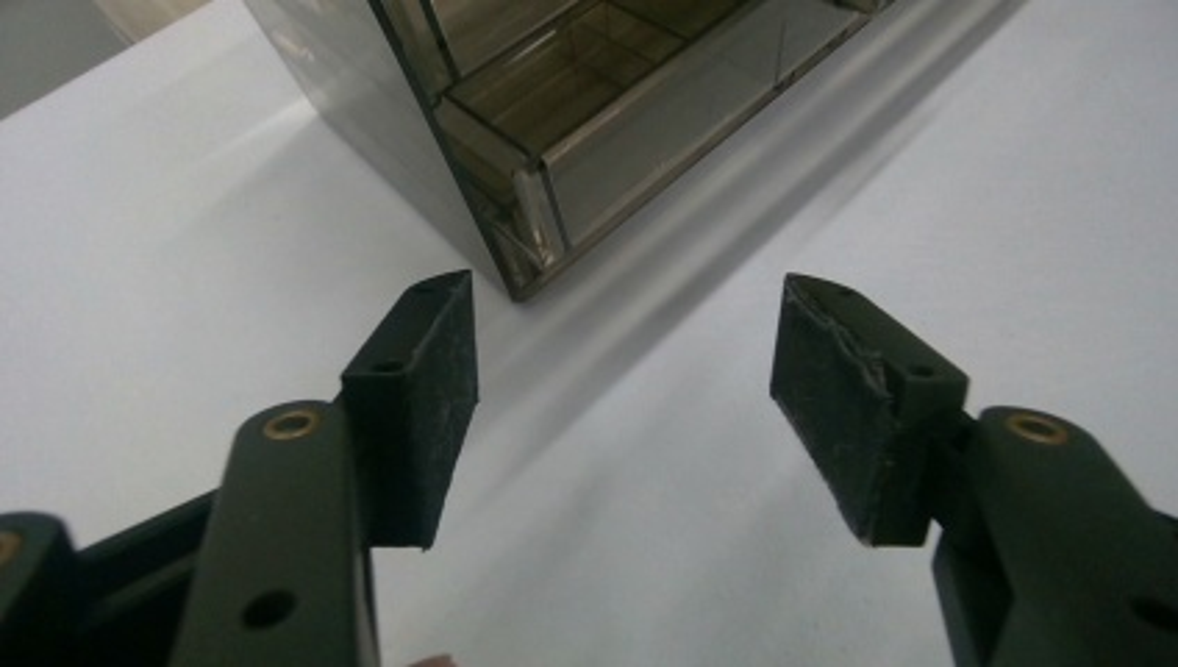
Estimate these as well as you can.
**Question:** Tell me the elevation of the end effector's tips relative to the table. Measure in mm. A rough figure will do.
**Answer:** Approximately 58 millimetres

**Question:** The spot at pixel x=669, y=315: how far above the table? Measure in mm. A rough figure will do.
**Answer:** Approximately 0 millimetres

